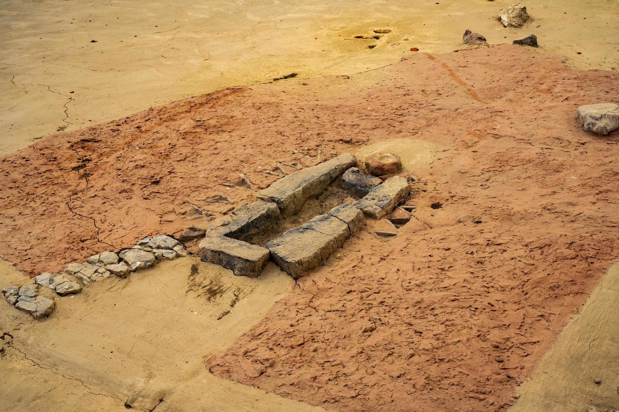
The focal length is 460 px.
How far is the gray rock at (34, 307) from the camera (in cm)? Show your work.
Endpoints: (18, 298), (52, 312)
Real span ≈ 35.9 cm
Apparent span = √((52 − 18)² + (312 − 298)²) = 37 px
Depth = focal length × real span / apparent span = 460 × 35.9 / 37 = 446.3 cm
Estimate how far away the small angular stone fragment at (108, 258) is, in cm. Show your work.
Endpoints: (99, 258), (119, 258)
Real span ≈ 21.6 cm
Apparent span = 119 − 99 = 20 px
Depth = focal length × real span / apparent span = 460 × 21.6 / 20 = 496.8 cm
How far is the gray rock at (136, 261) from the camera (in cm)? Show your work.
Endpoints: (123, 259), (156, 259)
Real span ≈ 35.4 cm
Apparent span = 156 − 123 = 33 px
Depth = focal length × real span / apparent span = 460 × 35.4 / 33 = 493.5 cm
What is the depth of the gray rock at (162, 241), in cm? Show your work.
Endpoints: (148, 241), (180, 244)
Real span ≈ 35.6 cm
Apparent span = √((180 − 148)² + (244 − 241)²) = 32 px
Depth = focal length × real span / apparent span = 460 × 35.6 / 32 = 511.8 cm
